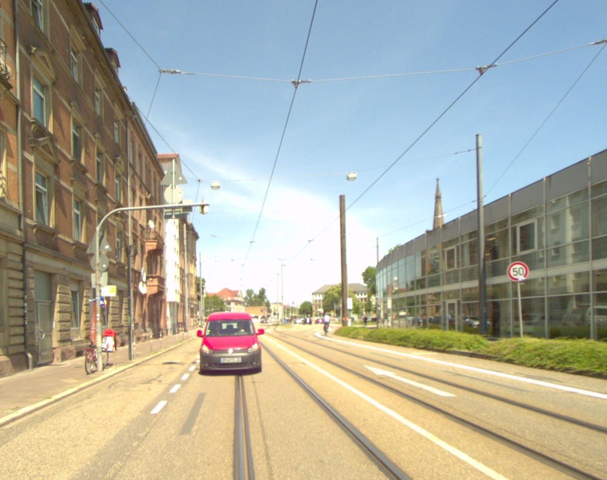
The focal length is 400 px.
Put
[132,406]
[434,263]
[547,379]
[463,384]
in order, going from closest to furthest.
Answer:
[132,406] < [463,384] < [547,379] < [434,263]

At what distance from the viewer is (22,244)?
11.3m

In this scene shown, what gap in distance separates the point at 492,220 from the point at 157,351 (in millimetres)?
18475

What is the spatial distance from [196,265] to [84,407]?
5961 centimetres

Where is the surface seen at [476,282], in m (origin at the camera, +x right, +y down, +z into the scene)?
(9.15, 2.51, 24.01)

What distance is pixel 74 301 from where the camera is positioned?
52.5 feet

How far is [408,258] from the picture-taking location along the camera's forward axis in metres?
35.7

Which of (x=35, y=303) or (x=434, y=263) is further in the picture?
(x=434, y=263)

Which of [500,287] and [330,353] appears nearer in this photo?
[330,353]

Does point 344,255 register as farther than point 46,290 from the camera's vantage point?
Yes

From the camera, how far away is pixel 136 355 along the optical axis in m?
17.4

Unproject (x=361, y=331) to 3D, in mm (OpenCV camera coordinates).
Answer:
(3865, 6433, 28445)

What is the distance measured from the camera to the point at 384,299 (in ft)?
136

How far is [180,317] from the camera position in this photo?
4510 cm

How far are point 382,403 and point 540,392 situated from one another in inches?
139

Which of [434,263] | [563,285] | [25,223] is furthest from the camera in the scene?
[434,263]

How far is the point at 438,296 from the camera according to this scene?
100 ft

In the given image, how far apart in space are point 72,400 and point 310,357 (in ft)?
33.2

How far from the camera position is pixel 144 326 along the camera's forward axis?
27166 millimetres

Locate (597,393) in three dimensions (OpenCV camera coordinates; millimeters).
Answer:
(5713, 3117, 8673)

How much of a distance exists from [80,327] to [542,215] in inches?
853

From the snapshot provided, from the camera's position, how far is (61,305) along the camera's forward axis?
1382 cm

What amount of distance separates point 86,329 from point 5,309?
240 inches
